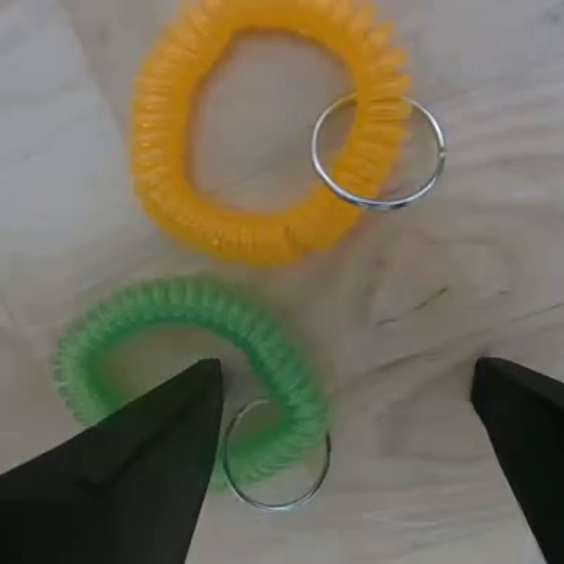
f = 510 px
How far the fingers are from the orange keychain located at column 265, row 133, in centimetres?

5.3cm.

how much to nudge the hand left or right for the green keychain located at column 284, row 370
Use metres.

Left 0.013m.

